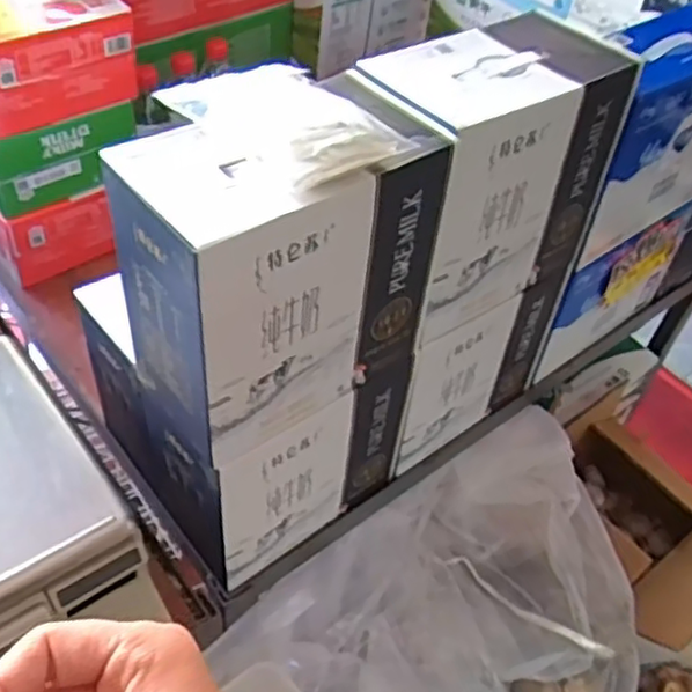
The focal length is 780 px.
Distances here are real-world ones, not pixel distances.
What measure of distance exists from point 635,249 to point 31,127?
28.03 inches

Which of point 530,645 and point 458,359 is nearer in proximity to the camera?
point 458,359

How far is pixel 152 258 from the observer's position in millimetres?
524

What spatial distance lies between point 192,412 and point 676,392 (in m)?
1.64

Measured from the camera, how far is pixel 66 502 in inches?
25.46

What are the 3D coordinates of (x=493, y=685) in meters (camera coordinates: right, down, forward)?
(0.163, 0.375, 0.856)

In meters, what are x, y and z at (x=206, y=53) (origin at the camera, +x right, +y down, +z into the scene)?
(-0.194, -0.407, 1.084)

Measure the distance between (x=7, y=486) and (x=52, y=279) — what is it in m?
0.43

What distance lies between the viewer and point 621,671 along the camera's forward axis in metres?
0.89

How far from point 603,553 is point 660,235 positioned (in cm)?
38.2

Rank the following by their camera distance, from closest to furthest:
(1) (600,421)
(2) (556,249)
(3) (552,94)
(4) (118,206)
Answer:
(4) (118,206)
(3) (552,94)
(2) (556,249)
(1) (600,421)

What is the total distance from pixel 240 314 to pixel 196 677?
283 mm

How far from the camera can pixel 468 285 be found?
68.7cm

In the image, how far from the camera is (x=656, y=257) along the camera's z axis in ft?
3.14

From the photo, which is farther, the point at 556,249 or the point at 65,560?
the point at 556,249

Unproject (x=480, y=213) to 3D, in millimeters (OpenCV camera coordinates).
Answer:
(109, -107, 631)

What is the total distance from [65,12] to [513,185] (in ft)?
1.92

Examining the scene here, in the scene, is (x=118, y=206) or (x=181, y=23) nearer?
(x=118, y=206)

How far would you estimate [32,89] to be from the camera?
0.88m

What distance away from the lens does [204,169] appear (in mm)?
525

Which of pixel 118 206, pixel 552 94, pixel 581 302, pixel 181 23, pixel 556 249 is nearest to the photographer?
pixel 118 206

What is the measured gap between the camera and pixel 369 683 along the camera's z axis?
0.82m

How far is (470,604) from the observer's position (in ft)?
3.11
